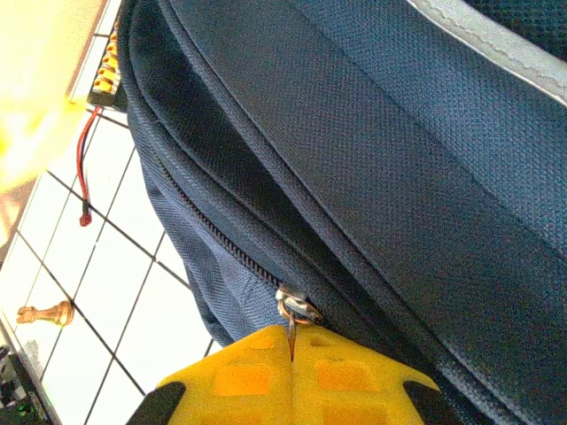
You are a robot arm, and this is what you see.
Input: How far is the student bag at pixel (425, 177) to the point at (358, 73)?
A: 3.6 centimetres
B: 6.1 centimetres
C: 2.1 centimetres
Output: A
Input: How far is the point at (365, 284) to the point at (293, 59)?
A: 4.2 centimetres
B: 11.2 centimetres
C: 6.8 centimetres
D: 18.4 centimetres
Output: C
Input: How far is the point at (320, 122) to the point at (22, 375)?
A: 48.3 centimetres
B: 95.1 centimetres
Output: A
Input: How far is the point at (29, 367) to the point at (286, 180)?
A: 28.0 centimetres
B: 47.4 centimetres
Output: B
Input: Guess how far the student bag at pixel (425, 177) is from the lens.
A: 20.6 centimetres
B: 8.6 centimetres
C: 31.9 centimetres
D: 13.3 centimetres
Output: B
